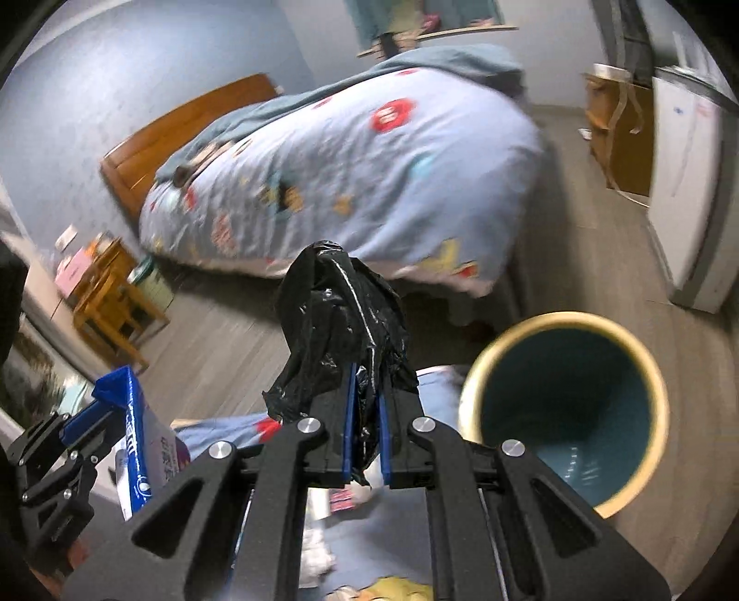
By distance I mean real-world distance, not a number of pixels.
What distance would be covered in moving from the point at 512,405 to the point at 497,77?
58.2cm

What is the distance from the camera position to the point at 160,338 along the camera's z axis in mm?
1151

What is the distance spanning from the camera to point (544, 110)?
1795 millimetres

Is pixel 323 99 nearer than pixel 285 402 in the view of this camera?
No

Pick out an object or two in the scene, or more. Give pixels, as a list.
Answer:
- wipes packet (139, 444)

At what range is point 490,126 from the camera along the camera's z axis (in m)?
0.273

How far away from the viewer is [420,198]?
0.320 metres

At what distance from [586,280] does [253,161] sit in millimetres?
931

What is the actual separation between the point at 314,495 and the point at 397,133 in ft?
1.578

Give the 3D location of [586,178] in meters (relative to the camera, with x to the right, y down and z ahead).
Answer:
(1.016, -0.572, 0.914)

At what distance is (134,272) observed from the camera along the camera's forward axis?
47.97 inches

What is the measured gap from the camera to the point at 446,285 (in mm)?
321

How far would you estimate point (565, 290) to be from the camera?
617 mm

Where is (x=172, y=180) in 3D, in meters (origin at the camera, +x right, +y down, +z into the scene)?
(-0.785, -0.499, 0.881)

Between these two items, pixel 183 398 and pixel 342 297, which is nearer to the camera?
pixel 342 297

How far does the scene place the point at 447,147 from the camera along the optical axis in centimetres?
28.9

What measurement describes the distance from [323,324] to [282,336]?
0.752 metres

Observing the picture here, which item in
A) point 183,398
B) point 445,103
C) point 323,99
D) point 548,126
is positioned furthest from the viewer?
point 548,126
